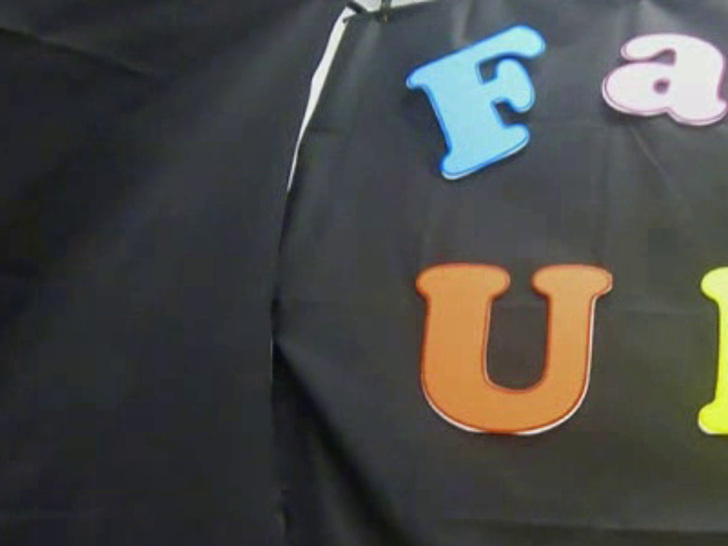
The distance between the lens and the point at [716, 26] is 883 millimetres.
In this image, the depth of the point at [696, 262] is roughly 774 millimetres.
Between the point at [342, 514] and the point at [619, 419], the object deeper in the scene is the point at [342, 514].
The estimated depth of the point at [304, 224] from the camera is 1109 millimetres.
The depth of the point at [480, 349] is 895 millimetres.
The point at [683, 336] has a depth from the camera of 751 millimetres.
